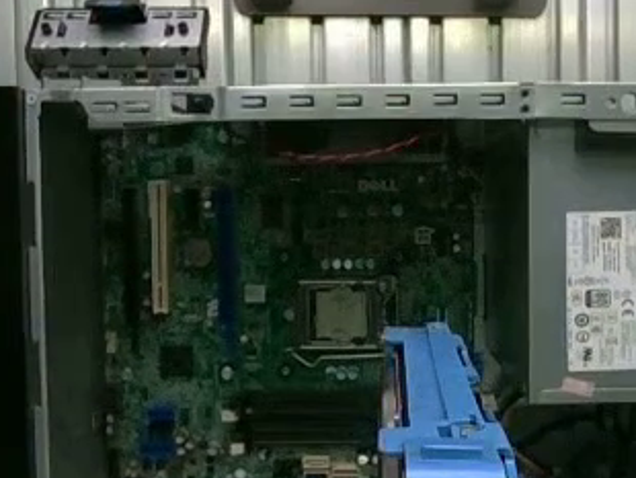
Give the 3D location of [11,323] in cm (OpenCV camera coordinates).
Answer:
(-14.2, 3.9, 39.0)

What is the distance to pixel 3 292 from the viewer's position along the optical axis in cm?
38.9

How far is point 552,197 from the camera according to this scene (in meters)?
0.385

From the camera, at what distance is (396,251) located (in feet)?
1.742

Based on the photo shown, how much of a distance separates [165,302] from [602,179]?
0.286 metres

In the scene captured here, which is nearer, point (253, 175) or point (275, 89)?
point (275, 89)

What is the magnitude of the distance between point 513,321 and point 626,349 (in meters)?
0.069

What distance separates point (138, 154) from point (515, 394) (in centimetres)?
28.8

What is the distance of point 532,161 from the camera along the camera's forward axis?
1.260 ft

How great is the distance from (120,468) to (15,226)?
0.750ft

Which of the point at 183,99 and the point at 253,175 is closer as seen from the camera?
the point at 183,99

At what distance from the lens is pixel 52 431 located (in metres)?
0.406

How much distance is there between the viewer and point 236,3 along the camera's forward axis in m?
0.538

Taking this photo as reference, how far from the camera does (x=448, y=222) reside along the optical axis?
0.528 meters

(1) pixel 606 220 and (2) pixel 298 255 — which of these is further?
(2) pixel 298 255

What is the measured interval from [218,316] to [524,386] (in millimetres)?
219

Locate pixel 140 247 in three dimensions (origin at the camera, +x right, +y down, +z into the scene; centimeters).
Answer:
(-11.4, 0.5, 53.7)

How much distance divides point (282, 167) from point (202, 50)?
0.128 metres

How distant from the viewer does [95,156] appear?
0.527 m

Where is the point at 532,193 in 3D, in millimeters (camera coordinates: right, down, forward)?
(104, -22, 385)

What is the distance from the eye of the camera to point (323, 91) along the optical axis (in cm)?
37.4
